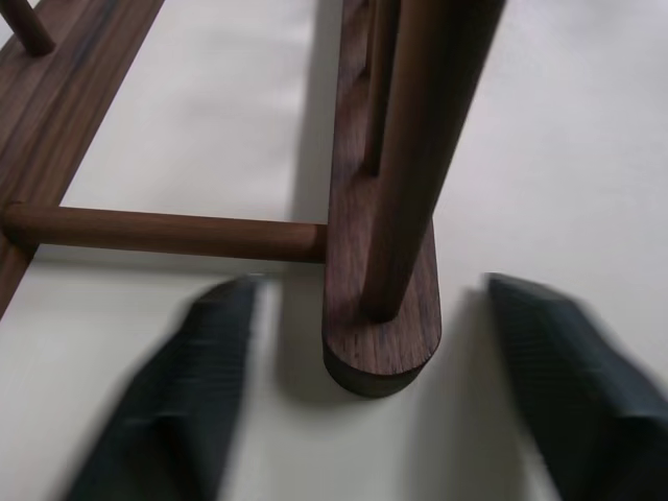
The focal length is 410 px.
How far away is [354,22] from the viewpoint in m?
0.146

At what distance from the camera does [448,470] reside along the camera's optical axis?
84mm

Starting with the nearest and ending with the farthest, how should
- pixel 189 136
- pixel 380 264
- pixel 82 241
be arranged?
pixel 380 264, pixel 82 241, pixel 189 136

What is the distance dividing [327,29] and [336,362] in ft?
0.458

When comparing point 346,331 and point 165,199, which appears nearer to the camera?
point 346,331

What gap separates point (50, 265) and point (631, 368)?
0.426ft

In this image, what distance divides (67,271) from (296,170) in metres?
0.068

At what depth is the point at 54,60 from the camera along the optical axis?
5.60 inches

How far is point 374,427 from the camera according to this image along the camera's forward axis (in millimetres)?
88

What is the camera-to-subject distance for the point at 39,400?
90 mm

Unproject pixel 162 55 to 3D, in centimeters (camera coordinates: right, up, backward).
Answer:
(-6.7, 7.7, -15.9)

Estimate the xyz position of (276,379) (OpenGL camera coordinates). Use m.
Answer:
(-0.013, -0.028, -0.093)

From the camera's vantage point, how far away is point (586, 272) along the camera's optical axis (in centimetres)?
10.7

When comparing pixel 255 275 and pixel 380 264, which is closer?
pixel 380 264

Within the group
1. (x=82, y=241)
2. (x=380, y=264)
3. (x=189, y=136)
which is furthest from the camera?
(x=189, y=136)

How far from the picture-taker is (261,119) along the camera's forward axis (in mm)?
139

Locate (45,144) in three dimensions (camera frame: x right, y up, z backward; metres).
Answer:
(-0.085, 0.032, -0.120)

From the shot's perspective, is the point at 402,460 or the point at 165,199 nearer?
the point at 402,460

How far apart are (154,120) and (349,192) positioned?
80mm

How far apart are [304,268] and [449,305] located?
0.124 feet

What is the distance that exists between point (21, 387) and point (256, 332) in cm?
5.3

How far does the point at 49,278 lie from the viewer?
4.17 inches

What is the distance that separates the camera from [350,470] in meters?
0.083
